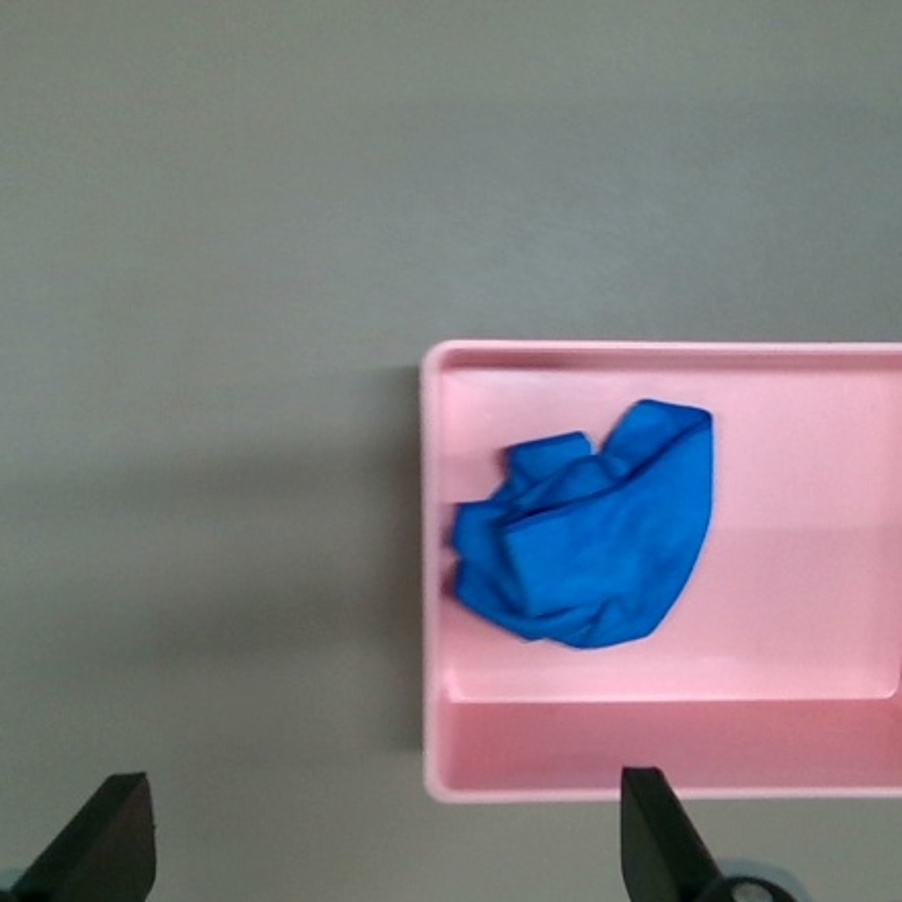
(1) Robot, how far forward along the approach axis is the cloth from your fingertips?
Solution: 29.7cm.
(2) What's the approach distance from the fingertips to the bin near (722,775)?
Solution: 26.3cm.
